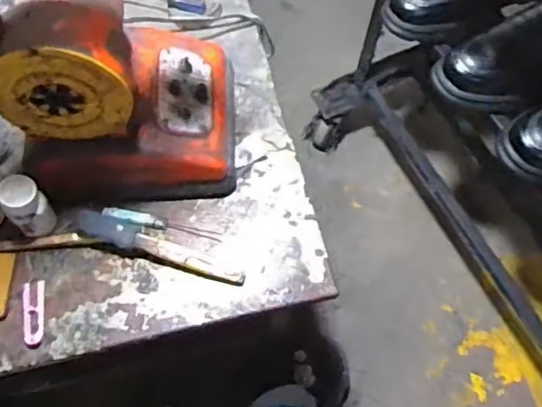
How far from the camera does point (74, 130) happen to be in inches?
22.00

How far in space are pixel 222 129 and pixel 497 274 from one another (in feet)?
1.728

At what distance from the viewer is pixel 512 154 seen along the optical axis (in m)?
0.701

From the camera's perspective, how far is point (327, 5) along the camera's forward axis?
61.25 inches

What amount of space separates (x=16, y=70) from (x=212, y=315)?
1.003ft

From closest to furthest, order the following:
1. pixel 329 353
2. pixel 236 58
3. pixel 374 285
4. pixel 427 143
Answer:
pixel 236 58 → pixel 329 353 → pixel 374 285 → pixel 427 143

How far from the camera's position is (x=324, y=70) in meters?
1.620

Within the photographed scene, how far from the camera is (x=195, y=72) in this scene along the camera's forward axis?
0.638 m

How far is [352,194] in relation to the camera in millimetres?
1108

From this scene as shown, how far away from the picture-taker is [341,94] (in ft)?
3.386

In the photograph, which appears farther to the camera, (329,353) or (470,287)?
(470,287)

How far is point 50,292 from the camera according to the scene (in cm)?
59.6

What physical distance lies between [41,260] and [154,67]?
9.73 inches

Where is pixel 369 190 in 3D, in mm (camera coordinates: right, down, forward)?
(190, -25, 1111)

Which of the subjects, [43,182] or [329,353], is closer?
[43,182]

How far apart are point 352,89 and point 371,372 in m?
0.494

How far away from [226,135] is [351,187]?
518mm

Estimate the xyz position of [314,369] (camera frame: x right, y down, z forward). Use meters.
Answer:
(0.065, 0.251, 0.868)

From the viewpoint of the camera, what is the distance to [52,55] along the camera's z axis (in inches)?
18.17

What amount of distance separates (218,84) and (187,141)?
0.320 ft

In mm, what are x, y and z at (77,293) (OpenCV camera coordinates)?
(-207, 96, 598)

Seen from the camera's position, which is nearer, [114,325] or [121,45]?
[121,45]

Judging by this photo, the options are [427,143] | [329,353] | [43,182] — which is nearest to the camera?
[43,182]
